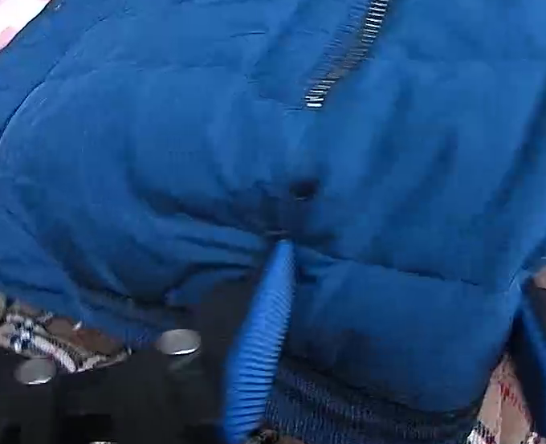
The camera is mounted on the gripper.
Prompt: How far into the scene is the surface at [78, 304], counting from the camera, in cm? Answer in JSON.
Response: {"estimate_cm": 16.6}

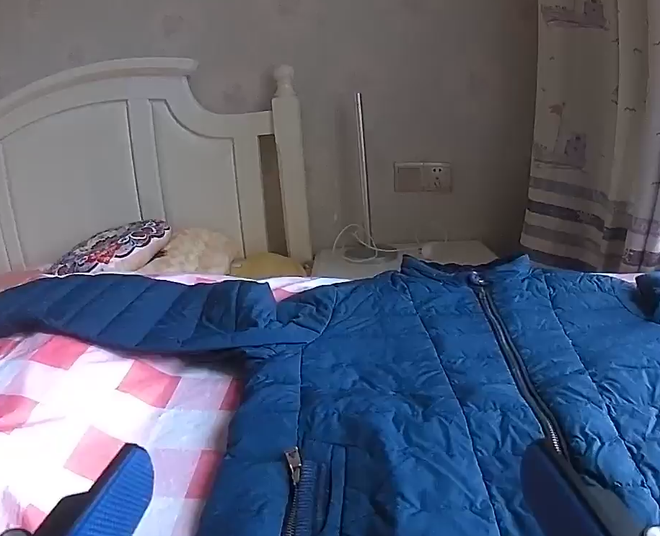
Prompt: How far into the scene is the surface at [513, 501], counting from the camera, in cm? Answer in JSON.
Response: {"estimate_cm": 23.6}

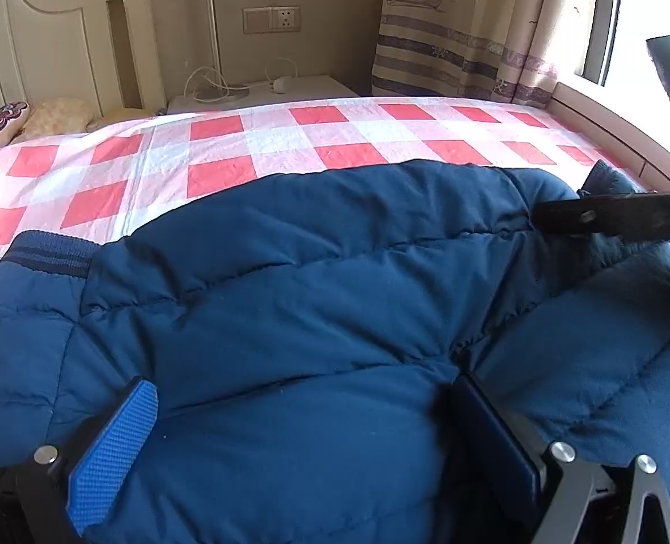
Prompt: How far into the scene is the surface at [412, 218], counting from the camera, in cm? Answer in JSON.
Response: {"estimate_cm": 13.7}

